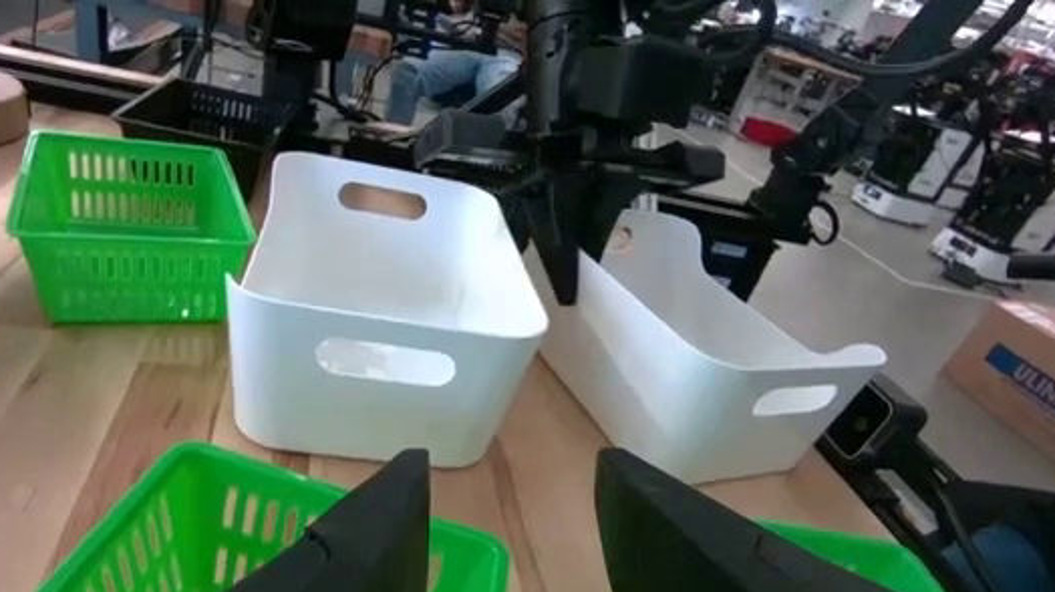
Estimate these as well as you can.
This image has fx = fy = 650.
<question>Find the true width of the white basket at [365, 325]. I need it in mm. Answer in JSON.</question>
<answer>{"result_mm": 125}</answer>
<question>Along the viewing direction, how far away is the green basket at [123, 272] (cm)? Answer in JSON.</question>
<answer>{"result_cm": 32.8}</answer>
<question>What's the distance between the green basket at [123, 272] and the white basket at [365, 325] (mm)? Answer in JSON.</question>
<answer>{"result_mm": 152}</answer>
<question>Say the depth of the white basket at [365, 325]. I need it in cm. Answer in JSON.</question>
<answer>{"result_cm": 26.0}</answer>
